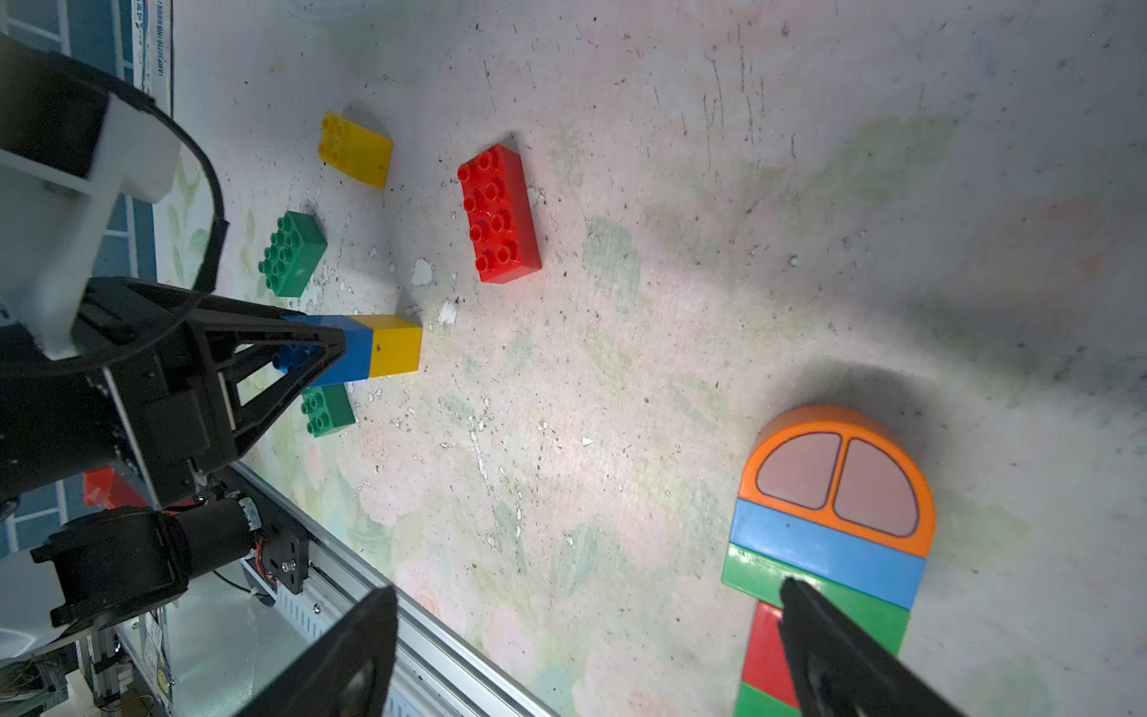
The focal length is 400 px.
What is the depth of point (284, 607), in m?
0.447
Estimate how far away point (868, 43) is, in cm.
15.8
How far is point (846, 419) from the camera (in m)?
0.155
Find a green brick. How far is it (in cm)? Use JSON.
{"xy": [292, 255], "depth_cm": 33.4}
